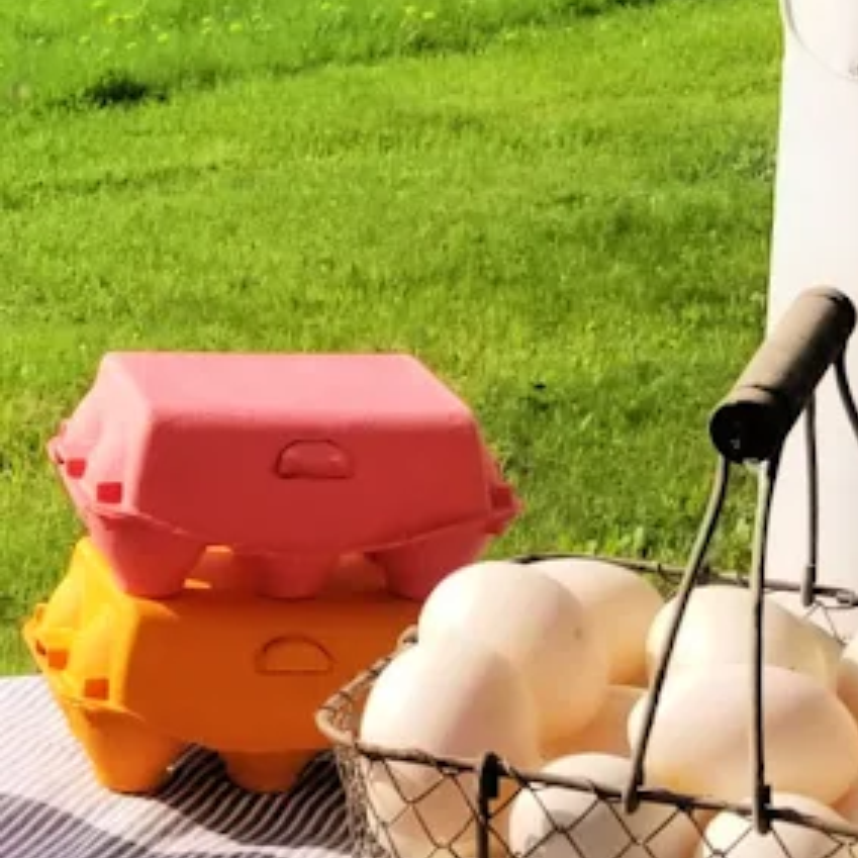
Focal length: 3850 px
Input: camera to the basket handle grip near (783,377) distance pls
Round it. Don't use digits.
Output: three feet
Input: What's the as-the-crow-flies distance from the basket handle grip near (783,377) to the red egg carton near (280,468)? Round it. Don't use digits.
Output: one foot
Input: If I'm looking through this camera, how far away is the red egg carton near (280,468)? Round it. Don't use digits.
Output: four feet
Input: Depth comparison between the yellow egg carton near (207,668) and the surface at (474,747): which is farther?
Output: the yellow egg carton near (207,668)
